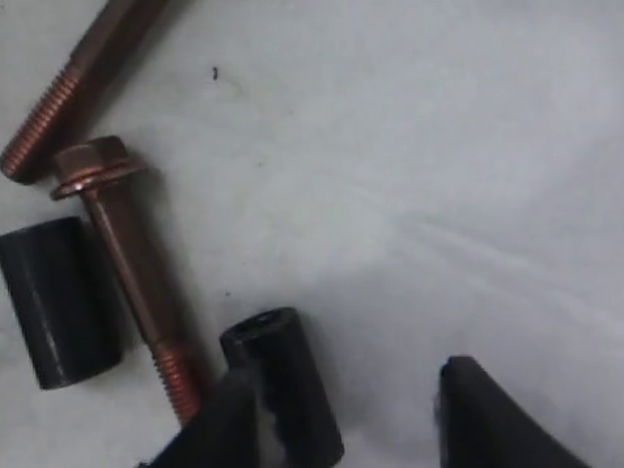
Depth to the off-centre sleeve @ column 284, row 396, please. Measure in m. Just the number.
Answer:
0.130
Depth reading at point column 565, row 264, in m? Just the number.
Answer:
0.137
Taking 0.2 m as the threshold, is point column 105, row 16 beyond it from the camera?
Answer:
No
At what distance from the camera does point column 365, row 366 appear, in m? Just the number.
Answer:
0.143
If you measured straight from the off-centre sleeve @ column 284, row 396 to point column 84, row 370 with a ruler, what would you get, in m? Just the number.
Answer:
0.041
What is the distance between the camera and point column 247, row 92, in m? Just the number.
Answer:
0.136
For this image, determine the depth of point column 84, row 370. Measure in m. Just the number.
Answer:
0.133
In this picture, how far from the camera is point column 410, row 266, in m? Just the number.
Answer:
0.140
